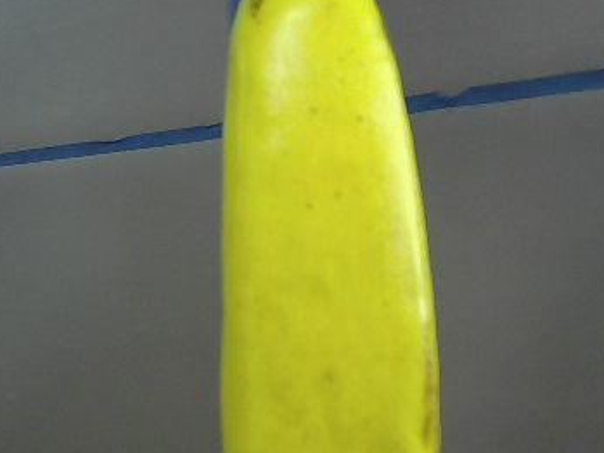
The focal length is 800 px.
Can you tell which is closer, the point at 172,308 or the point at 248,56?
the point at 248,56

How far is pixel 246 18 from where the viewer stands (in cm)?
14.5

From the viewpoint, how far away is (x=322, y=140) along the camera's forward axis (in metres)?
0.130

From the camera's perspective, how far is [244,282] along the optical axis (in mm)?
131

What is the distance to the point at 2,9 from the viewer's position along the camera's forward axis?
592 millimetres

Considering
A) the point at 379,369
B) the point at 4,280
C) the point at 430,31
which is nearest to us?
the point at 379,369

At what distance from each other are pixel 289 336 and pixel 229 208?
0.026 metres

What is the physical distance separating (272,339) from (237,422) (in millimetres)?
15

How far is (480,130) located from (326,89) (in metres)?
0.312

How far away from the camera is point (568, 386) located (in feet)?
1.303

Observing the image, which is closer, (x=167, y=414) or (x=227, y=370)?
(x=227, y=370)

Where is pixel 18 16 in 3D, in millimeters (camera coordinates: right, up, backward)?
(-211, 157, -585)

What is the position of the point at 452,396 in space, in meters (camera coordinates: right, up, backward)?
(0.078, -0.088, -0.420)

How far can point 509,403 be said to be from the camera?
0.408m

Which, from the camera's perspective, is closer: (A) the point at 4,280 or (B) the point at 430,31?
(B) the point at 430,31

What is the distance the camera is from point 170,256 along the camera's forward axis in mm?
503

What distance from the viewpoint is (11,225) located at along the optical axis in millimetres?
564

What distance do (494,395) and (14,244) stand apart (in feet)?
1.130

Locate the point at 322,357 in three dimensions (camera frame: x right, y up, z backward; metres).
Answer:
(0.003, -0.020, -0.123)

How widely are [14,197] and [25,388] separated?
0.445 ft

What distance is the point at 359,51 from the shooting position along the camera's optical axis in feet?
0.446

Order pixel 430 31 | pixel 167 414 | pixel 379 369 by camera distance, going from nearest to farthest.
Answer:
pixel 379 369 → pixel 430 31 → pixel 167 414

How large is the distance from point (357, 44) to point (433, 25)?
12.93 inches
